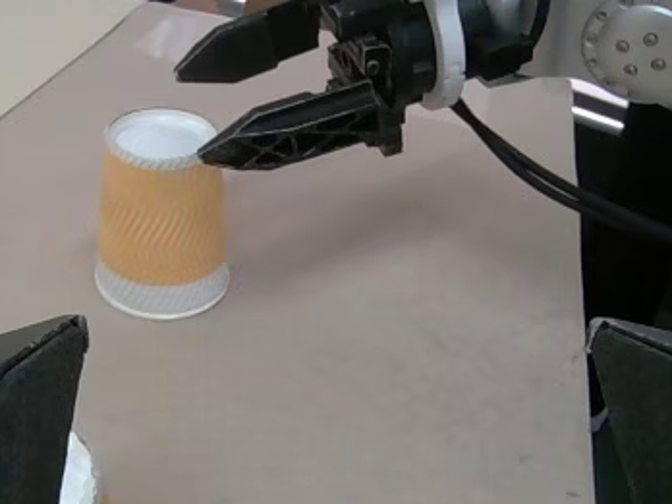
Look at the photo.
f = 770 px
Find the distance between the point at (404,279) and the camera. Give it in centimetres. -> 41.6 cm from the camera.
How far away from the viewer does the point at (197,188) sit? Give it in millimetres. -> It's 354 mm away.
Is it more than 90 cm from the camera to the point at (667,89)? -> no
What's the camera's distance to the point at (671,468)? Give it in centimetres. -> About 8.5 cm.
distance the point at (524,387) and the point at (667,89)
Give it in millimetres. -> About 147 mm, straight-line.
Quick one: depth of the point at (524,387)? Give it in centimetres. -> Looks like 36.1 cm.
